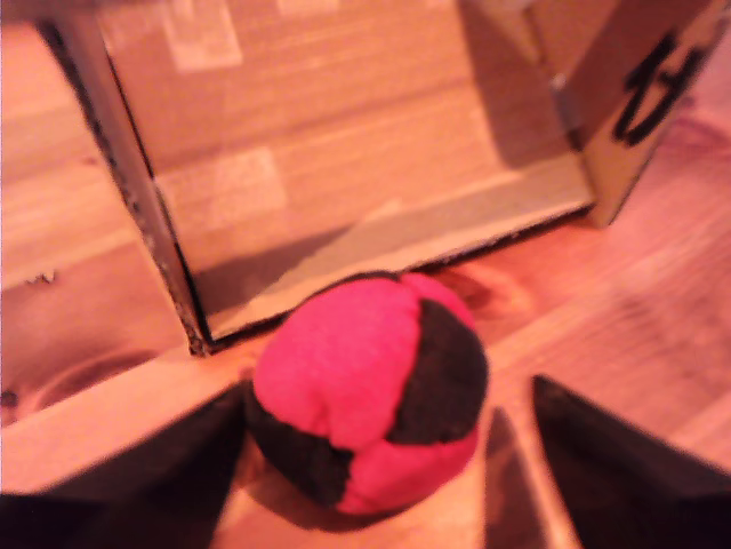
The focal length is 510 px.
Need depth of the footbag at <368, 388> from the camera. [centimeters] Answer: 10.2 centimeters
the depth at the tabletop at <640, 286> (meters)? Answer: 0.174 meters
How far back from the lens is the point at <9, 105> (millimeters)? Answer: 219 millimeters
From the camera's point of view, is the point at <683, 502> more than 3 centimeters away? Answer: yes
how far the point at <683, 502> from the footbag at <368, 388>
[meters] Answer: 0.054 meters
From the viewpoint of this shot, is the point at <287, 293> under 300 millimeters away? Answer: yes
